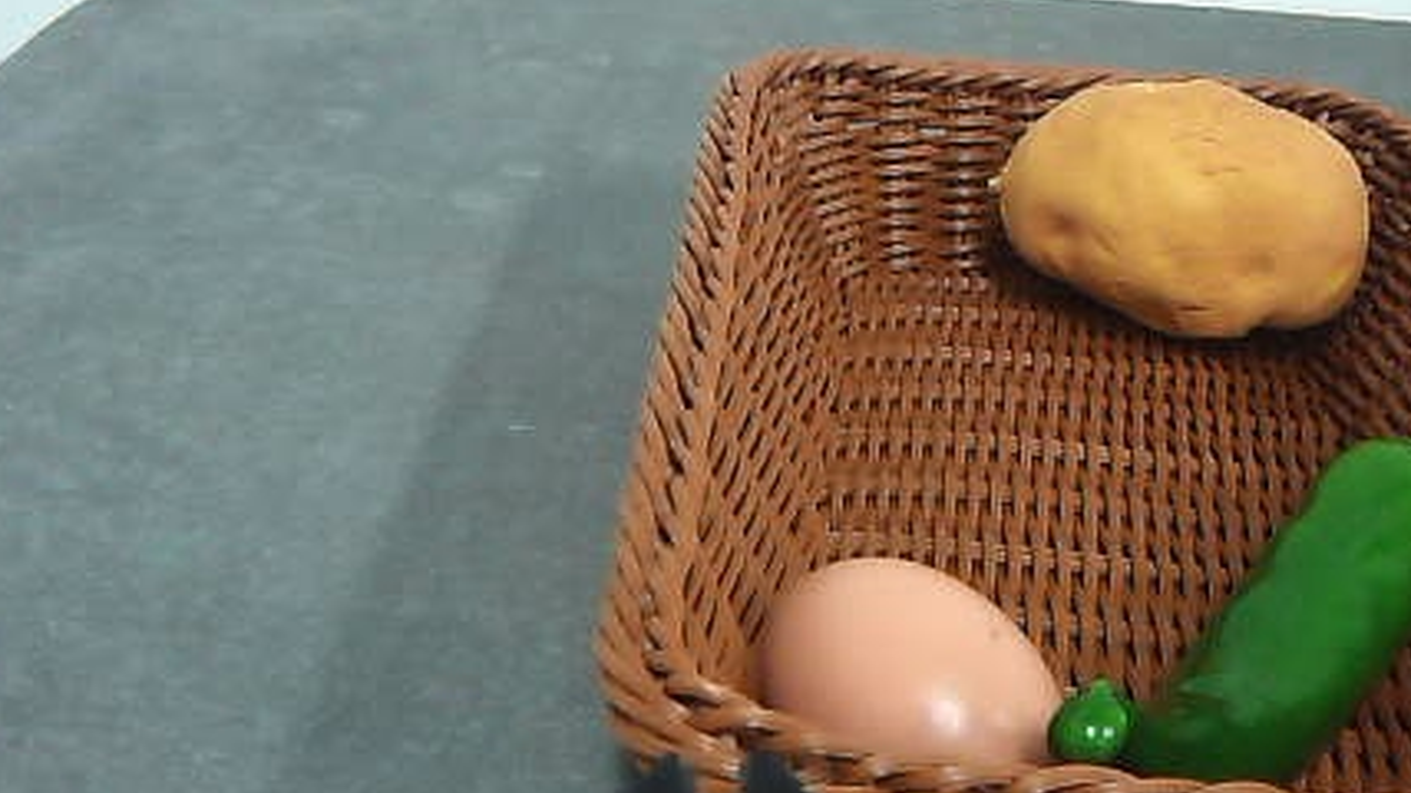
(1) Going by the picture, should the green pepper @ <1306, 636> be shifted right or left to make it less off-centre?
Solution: left
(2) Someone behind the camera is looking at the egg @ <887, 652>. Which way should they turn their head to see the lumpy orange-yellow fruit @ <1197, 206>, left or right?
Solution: right
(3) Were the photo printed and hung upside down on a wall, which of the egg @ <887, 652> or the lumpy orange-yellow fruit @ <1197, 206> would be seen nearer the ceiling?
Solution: the egg
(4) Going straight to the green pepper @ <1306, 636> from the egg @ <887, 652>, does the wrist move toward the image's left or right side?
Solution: right
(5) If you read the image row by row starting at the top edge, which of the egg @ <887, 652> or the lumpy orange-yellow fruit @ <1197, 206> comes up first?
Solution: the lumpy orange-yellow fruit
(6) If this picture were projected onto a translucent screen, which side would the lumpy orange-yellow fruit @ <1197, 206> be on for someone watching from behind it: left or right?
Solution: left
